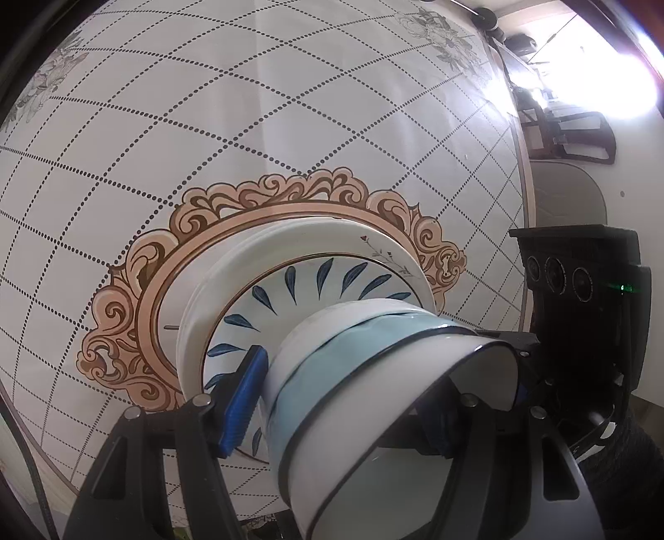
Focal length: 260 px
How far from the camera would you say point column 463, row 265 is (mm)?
281 millimetres

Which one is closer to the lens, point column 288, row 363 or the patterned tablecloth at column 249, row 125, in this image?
point column 288, row 363

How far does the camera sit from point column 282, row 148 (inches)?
6.9 inches

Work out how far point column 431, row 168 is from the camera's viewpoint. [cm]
23.7 centimetres

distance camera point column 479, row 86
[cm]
25.5 centimetres

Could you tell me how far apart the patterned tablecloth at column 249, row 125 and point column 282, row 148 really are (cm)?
3.3 centimetres

